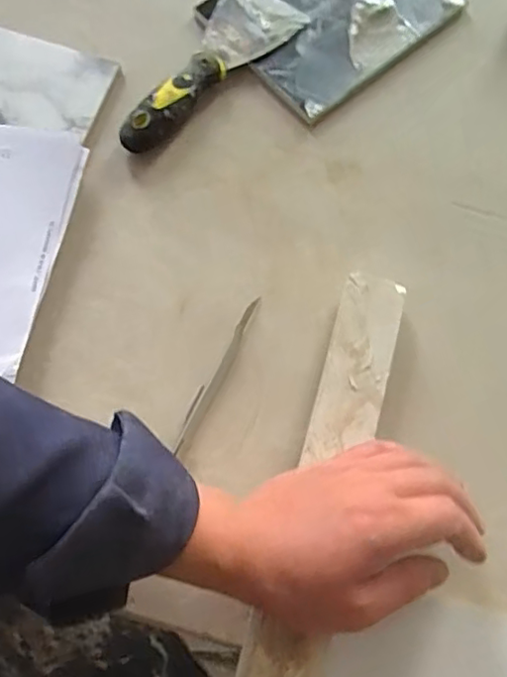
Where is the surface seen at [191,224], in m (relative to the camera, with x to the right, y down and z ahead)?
(-0.048, -0.088, 0.478)

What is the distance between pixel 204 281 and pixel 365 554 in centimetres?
23.4

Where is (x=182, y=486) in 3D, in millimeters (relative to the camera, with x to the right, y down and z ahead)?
(-37, 78, 324)

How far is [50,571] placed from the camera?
0.297 meters

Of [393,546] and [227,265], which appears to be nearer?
[393,546]

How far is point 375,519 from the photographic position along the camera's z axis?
319 mm

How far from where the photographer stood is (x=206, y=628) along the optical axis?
38.8 cm

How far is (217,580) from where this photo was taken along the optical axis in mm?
327

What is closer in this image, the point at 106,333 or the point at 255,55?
the point at 106,333

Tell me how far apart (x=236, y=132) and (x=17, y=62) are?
7.81 inches

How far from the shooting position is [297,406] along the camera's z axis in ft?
1.404

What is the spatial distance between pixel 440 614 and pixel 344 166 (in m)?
0.333

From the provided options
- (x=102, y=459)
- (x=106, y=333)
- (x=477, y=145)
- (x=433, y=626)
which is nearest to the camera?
(x=102, y=459)

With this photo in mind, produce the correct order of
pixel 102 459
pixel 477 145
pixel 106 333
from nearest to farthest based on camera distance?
pixel 102 459 → pixel 106 333 → pixel 477 145

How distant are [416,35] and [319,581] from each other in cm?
44.9

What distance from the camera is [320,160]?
495 millimetres

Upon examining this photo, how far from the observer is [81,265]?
1.527ft

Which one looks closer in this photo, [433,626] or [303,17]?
[433,626]

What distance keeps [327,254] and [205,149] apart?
132mm

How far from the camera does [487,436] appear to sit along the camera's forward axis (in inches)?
17.44

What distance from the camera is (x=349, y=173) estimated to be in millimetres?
491

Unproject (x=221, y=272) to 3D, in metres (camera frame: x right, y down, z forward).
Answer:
(-0.024, -0.050, 0.465)

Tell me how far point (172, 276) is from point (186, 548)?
21.6 cm
